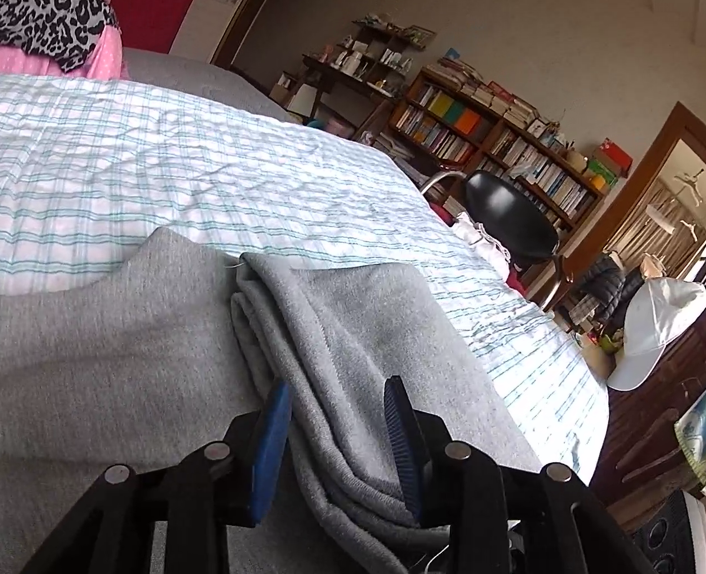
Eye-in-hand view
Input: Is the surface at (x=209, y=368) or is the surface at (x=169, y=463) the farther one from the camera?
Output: surface at (x=209, y=368)
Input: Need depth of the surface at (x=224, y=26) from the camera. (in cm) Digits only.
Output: 269.1
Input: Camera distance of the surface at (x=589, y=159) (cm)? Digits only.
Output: 163.8
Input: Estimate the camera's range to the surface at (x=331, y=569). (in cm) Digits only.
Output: 12.3
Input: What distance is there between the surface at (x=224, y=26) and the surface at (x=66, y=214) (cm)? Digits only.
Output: 385.7
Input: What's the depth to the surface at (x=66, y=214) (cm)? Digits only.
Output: 21.6
